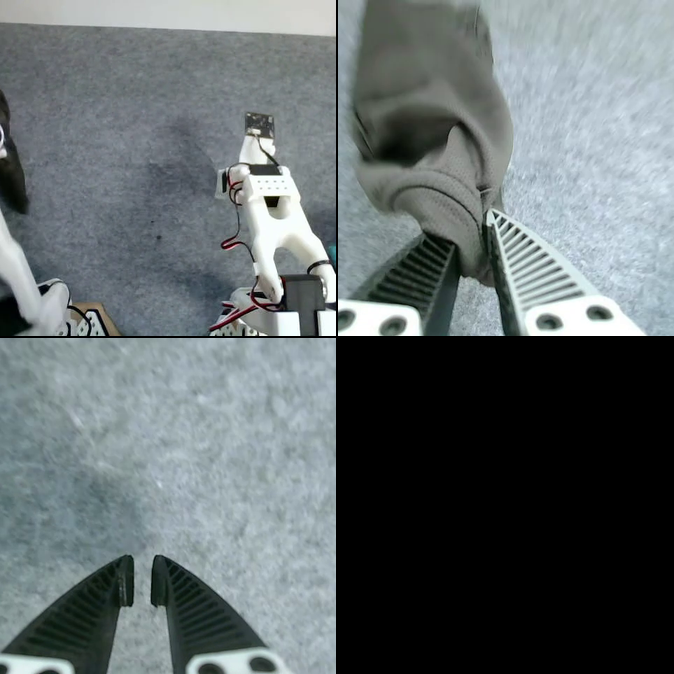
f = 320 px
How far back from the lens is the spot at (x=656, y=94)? 31.8 centimetres
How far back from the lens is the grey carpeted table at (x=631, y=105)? 31.6 centimetres
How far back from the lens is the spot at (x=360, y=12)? 32.5 centimetres
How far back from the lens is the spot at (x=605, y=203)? 30.2 centimetres
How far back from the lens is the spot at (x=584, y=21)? 32.7 centimetres
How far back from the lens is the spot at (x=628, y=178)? 30.6 centimetres
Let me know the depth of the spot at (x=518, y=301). 8.2 centimetres
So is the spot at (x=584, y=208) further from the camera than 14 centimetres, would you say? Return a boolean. True
